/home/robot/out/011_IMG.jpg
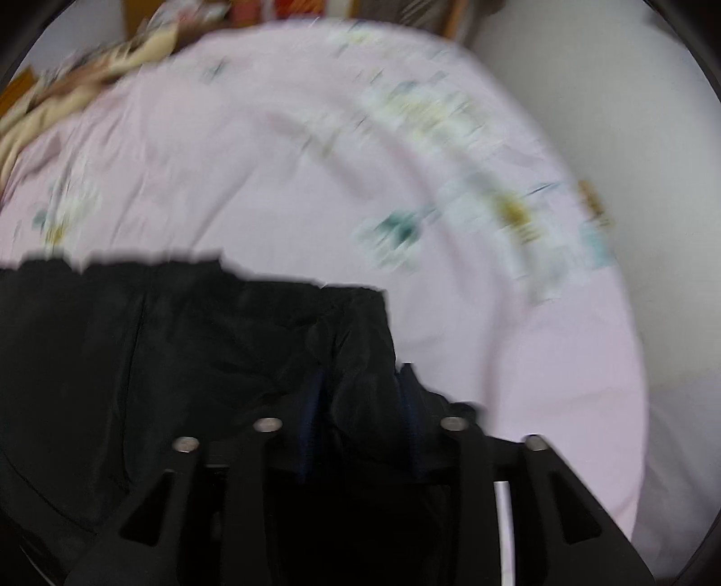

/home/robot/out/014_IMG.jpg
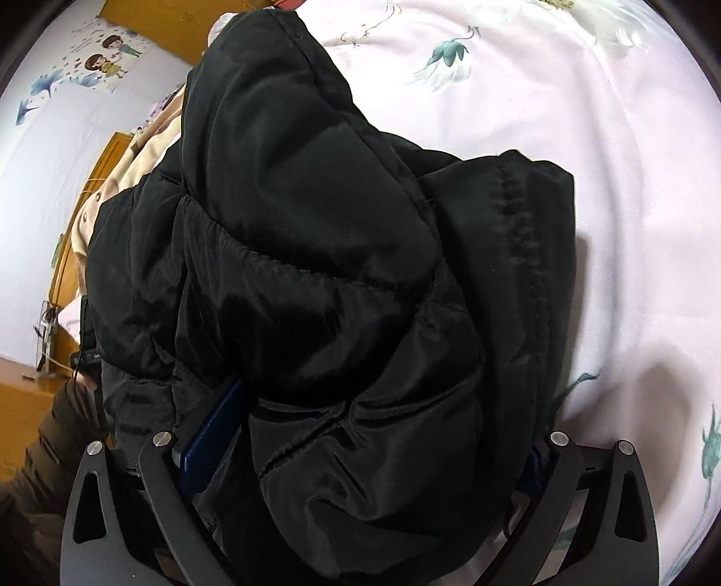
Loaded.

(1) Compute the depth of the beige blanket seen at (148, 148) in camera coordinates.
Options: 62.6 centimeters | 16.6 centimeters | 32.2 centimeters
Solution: 62.6 centimeters
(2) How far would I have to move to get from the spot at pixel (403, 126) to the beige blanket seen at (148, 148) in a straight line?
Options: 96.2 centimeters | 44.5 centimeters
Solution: 96.2 centimeters
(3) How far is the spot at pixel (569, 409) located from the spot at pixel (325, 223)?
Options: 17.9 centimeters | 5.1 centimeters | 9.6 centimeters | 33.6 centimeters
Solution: 9.6 centimeters
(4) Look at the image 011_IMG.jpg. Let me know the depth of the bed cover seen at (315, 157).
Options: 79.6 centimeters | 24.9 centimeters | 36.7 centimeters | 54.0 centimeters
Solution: 24.9 centimeters
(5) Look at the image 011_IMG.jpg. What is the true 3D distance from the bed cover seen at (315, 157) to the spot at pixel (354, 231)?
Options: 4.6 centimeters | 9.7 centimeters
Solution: 9.7 centimeters
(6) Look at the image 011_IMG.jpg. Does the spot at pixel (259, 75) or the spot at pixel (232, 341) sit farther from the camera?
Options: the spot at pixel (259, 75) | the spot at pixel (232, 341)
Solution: the spot at pixel (259, 75)
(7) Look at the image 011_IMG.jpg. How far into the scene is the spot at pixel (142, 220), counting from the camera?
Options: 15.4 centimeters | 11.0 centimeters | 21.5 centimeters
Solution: 21.5 centimeters
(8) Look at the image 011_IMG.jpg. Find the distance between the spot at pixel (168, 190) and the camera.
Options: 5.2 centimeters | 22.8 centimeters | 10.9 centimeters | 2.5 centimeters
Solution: 22.8 centimeters
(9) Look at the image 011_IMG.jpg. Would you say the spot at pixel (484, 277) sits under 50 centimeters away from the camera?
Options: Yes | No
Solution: Yes
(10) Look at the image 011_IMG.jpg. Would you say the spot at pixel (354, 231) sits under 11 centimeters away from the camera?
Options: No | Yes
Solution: No
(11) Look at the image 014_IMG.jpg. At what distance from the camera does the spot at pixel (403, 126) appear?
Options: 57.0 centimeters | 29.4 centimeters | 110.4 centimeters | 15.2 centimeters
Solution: 15.2 centimeters
